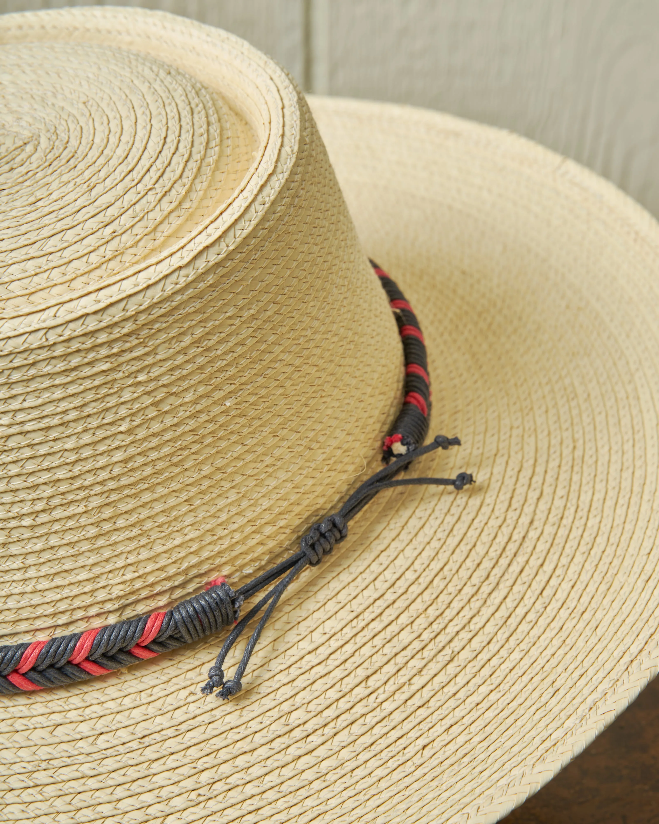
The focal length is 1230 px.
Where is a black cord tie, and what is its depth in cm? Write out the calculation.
Location: (315, 554)
Opposite edges: (203, 692), (438, 435)
Apparent size = √((438 - 203)² + (692 - 435)²) = 348 px
Actual size ≈ 9.5 cm
Depth = focal length · actual size / apparent size = 1230 · 9.5 / 348 = 33.6 cm
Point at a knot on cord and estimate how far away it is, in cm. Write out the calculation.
Location: (323, 538)
Opposite edges: (306, 557), (342, 517)
Apparent size = √((342 - 306)² + (557 - 517)²) = 54 px
Actual size ≈ 1.5 cm
Depth = focal length · actual size / apparent size = 1230 · 1.5 / 54 = 34.2 cm
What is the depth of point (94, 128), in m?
0.34
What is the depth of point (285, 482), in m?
0.33
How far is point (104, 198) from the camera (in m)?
0.32
